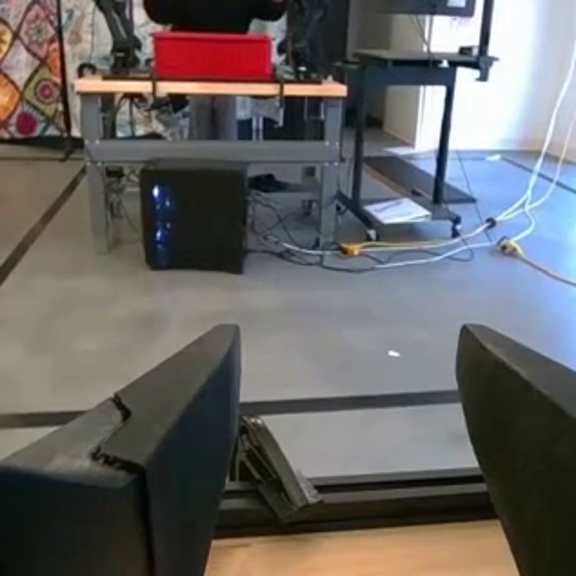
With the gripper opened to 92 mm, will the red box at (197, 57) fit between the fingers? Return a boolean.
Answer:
False
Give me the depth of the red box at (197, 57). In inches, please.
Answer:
104.3 in.
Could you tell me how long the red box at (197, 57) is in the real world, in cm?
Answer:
51.9 cm.
